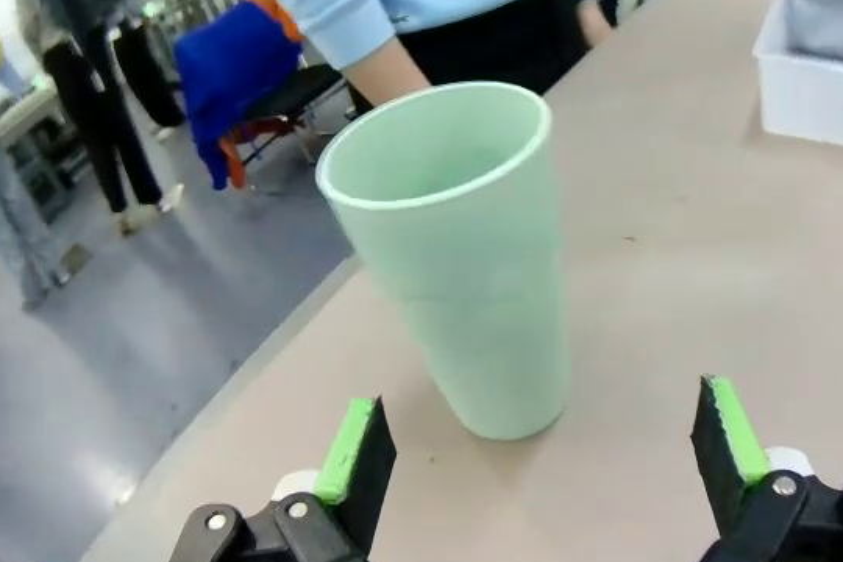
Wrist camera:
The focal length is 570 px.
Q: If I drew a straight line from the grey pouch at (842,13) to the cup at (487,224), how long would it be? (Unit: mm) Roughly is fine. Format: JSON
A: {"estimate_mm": 535}
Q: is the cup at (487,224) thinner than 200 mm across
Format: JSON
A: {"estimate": true}
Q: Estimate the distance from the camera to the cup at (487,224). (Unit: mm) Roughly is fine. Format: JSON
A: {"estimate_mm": 181}
